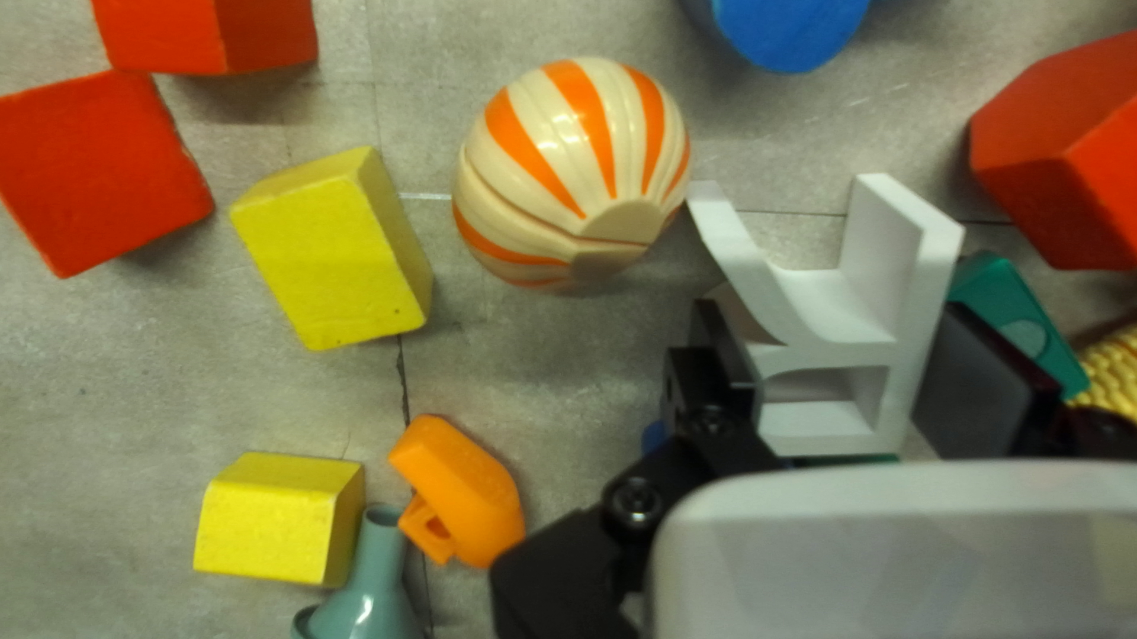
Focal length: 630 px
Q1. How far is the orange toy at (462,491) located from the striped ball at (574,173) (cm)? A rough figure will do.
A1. It's about 12 cm.

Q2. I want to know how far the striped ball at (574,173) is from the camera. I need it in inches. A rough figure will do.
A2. Somewhere near 5 in.

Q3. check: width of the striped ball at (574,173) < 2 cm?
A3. no

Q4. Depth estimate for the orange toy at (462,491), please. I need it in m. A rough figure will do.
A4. Roughly 0.20 m.

